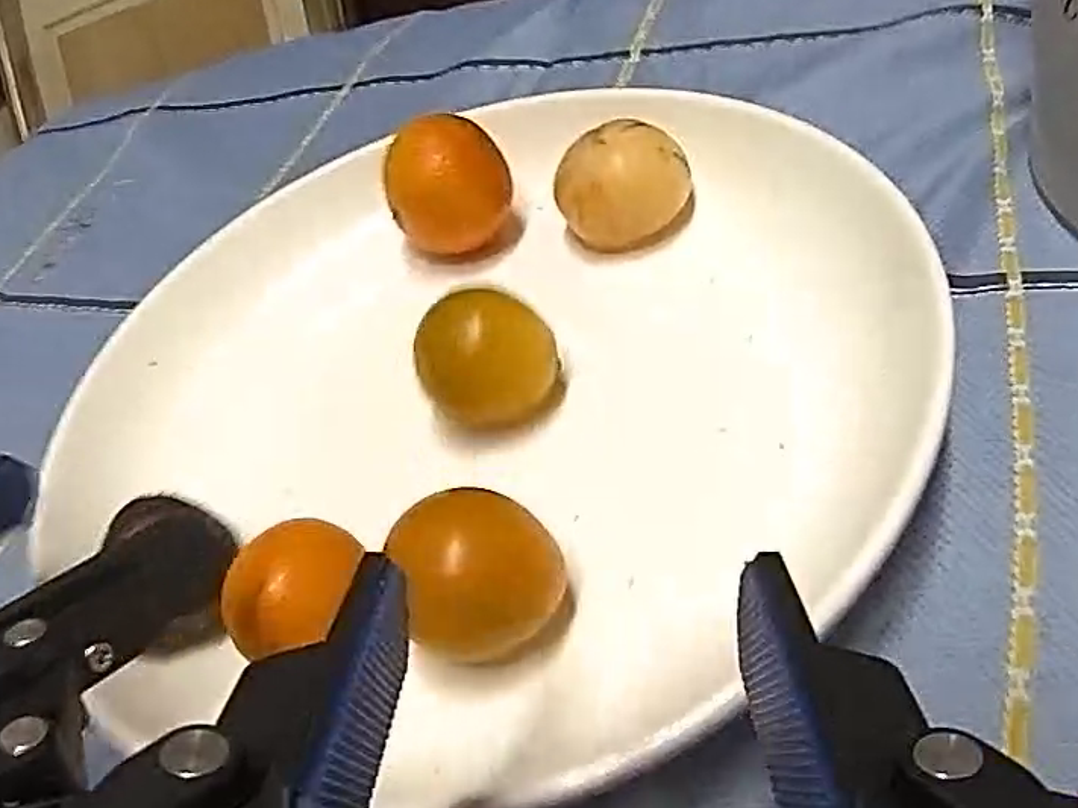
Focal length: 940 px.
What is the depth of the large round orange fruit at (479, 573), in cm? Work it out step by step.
Actual size ≈ 3.7 cm
Edge pixels: (453, 489), (505, 657)
Size in the image = √((505 - 453)² + (657 - 489)²) = 176 px
Depth = focal length · actual size / size in the image = 940 · 3.7 / 176 = 19.8 cm
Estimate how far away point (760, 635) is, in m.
0.107
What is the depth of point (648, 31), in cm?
42.3
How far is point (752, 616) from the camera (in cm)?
11.1
